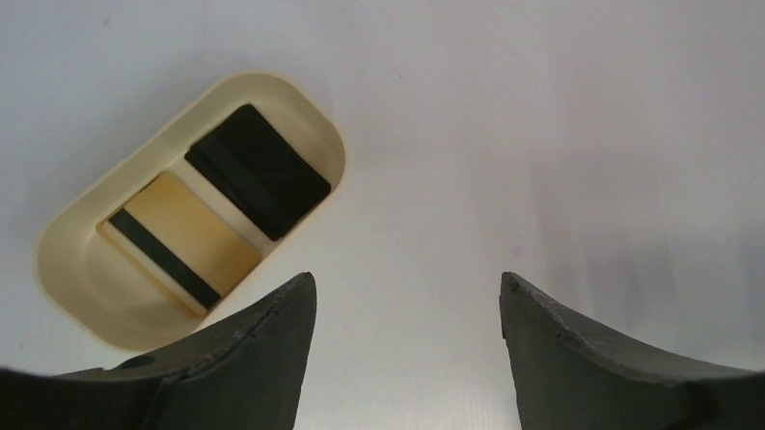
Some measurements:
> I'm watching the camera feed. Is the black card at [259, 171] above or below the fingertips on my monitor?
above
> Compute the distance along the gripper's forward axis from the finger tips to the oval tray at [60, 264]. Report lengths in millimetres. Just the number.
63
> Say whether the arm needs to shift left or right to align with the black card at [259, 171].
left
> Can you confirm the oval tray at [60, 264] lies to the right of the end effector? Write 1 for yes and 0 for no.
0
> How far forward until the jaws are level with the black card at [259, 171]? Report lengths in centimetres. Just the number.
14.3
